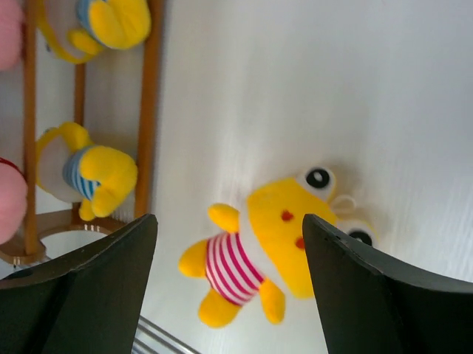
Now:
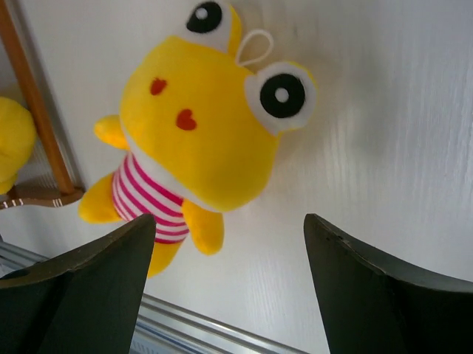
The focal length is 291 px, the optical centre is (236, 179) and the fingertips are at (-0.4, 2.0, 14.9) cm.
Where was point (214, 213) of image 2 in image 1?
[282, 294]
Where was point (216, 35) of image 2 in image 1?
[323, 191]
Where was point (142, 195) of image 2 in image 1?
[235, 267]
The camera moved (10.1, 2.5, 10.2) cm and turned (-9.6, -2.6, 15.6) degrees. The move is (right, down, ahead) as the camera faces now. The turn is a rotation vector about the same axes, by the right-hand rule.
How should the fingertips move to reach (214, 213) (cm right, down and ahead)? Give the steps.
Match in image 1: (282, 294)
Lens distortion: small
With the camera's turn undone = (282, 294) rotated by (9.6, 2.6, -15.6) degrees = (315, 225)
Parallax in x = 315 - 214 = 101 px
Pixels from centre = 315 - 236 = 79 px
Depth = (focal length × move right - pixels from centre × move ahead) / parallax = (291 × 10.1 - 79 × 10.2) / 101 = (2939.1 - 805.8) / 101 = 2133.3 / 101 = 21.1 cm
Right of the camera = (x - centre x) × depth / focal length = (214 - 236) × 21.1 / 291 = -1.6 cm
Down from the camera = (y - centre y) × depth / focal length = (213 - 179) × 21.1 / 291 = 2.5 cm
Offset = (right, down, depth) - fingertips = (-1.6, 2.5, 21.1) - (-0.4, 2.0, 14.9) = (-1.2, 0.5, 6.2) cm
Is that point where the fingertips would close? no
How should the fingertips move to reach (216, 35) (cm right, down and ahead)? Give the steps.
Match in image 1: (323, 191)
Lens distortion: small
With the camera's turn undone = (323, 191) rotated by (9.6, 2.6, -15.6) degrees = (332, 116)
Parallax in x = 332 - 216 = 116 px
Pixels from centre = 332 - 236 = 96 px
Depth = (focal length × move right - pixels from centre × move ahead) / parallax = (291 × 10.1 - 96 × 10.2) / 116 = (2939.1 - 979.2) / 116 = 1959.9 / 116 = 16.9 cm
Right of the camera = (x - centre x) × depth / focal length = (216 - 236) × 16.9 / 291 = -1.2 cm
Down from the camera = (y - centre y) × depth / focal length = (35 - 179) × 16.9 / 291 = -8.4 cm
Offset = (right, down, depth) - fingertips = (-1.2, -8.4, 16.9) - (-0.4, 2.0, 14.9) = (-0.8, -10.4, 2.0) cm
Is that point where the fingertips would close? no
